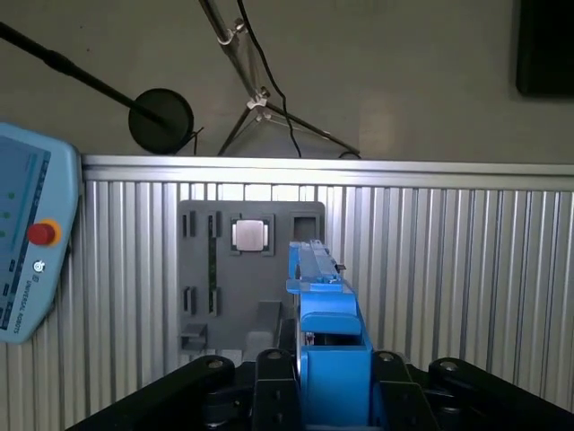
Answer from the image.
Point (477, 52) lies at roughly 1.27 meters from the camera.
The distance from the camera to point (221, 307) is 0.50 meters.
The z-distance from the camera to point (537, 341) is 0.50 meters.
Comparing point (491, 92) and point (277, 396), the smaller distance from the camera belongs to point (277, 396).
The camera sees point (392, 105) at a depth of 1.27 meters.
